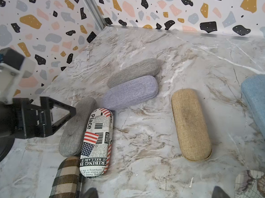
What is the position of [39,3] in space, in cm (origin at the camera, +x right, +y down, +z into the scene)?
(-33.2, -32.7, 63.6)

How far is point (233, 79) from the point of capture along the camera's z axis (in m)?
0.34

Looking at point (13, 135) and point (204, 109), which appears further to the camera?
point (204, 109)

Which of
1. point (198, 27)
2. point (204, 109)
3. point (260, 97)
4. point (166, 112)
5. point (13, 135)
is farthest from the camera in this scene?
point (198, 27)

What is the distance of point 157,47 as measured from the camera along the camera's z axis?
527 mm

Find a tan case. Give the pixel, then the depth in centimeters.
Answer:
[190,125], 28.0 centimeters

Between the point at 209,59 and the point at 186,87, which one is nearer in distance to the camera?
the point at 186,87

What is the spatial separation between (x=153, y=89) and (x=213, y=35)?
0.923ft

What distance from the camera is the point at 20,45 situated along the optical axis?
0.63 meters

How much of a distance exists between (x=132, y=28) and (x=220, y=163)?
603 mm

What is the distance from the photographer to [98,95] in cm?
49.8

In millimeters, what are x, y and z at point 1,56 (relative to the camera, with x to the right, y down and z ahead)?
(-210, -64, 288)

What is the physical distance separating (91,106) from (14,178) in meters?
0.27

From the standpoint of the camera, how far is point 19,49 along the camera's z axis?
2.055ft

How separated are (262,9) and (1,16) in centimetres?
78.7

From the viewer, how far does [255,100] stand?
10.08 inches

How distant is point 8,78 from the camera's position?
11.50 inches

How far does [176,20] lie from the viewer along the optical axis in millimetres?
547
